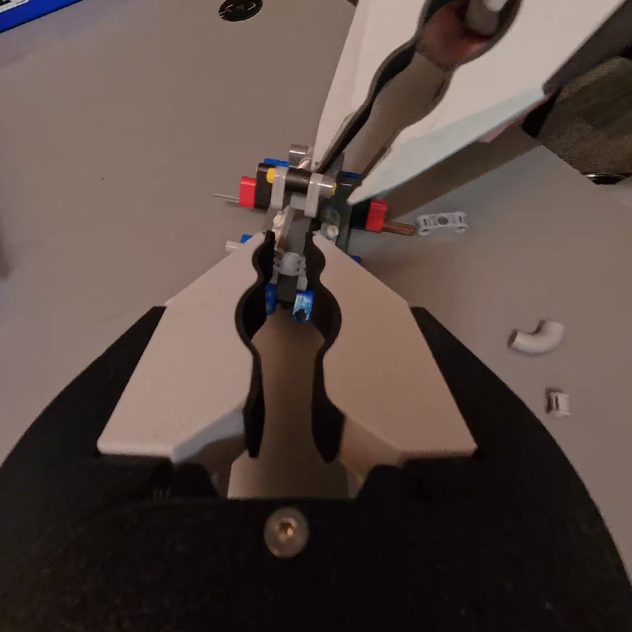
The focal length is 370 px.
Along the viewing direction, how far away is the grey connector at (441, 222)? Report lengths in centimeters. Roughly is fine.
Approx. 19 cm.
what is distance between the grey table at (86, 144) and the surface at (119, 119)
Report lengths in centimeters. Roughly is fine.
Approx. 3 cm.
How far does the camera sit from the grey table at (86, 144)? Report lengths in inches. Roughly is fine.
Approx. 9 in.
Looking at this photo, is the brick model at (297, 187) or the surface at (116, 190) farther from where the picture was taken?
The surface at (116, 190).
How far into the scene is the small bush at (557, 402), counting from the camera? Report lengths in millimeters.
Approx. 152 mm.
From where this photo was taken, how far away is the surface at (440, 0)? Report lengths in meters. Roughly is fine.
Approx. 0.11 m.
